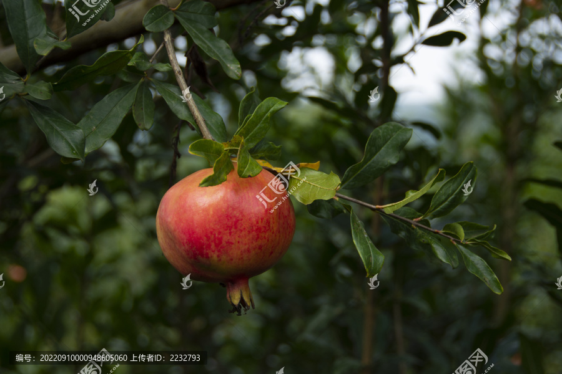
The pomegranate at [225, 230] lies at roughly 13 inches from the camera.
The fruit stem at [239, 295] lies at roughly 14 inches from the camera.
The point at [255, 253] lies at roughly 13 inches from the camera.
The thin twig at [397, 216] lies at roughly 14 inches from the camera.
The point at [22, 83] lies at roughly 13 inches from the camera.
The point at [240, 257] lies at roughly 13 inches from the camera.
